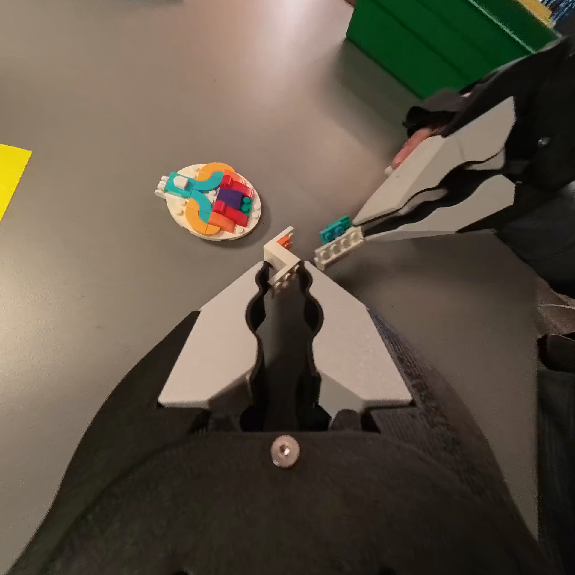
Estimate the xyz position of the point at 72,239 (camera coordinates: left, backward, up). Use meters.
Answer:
(0.123, -0.138, 0.027)

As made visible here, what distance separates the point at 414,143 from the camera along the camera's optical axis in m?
0.166

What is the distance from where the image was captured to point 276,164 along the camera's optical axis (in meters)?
0.218

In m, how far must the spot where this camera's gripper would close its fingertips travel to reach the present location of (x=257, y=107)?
0.188

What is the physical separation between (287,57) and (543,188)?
1.015 feet

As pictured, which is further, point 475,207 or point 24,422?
point 475,207

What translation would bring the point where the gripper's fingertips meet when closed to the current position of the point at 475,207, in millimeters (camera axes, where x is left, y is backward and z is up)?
(-122, -5, 37)

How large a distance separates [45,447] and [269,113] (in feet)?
0.961

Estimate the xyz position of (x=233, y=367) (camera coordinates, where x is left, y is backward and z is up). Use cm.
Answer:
(1.6, -7.2, -2.4)

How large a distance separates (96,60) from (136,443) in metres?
0.287

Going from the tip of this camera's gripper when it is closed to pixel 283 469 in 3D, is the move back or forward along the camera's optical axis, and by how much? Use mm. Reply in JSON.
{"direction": "back", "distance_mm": 104}

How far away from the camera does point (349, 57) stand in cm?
35.8

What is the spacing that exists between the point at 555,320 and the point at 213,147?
207.2 centimetres

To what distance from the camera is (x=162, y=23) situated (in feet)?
0.795

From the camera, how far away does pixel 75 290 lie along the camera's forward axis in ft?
0.422

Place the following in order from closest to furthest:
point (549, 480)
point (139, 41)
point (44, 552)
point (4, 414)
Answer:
point (44, 552) < point (4, 414) < point (549, 480) < point (139, 41)

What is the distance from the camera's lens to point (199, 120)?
207 millimetres

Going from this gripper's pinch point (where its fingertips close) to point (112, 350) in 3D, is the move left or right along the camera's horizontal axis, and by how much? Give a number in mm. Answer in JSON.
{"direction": "left", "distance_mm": 90}

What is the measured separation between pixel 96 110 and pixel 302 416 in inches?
10.05

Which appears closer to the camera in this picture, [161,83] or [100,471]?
[100,471]

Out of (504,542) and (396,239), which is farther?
(396,239)

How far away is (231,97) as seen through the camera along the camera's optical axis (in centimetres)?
23.3

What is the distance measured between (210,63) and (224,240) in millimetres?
209

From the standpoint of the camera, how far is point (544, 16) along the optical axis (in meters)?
0.568

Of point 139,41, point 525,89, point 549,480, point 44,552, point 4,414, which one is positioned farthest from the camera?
point 139,41

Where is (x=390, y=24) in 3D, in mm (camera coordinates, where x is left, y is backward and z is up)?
(-145, -342, 374)

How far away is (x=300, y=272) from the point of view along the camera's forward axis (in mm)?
136
